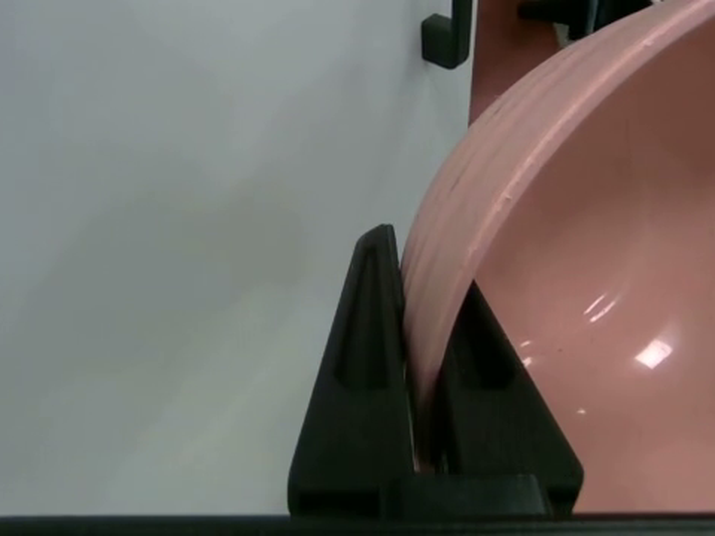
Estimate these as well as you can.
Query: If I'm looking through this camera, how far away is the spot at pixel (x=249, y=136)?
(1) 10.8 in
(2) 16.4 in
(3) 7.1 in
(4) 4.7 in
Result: (3) 7.1 in
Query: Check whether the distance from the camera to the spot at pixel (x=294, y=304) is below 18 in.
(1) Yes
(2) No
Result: (1) Yes
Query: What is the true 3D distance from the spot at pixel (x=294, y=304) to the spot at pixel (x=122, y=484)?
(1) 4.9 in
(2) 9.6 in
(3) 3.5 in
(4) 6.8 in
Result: (1) 4.9 in
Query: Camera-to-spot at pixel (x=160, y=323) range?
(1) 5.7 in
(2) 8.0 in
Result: (2) 8.0 in
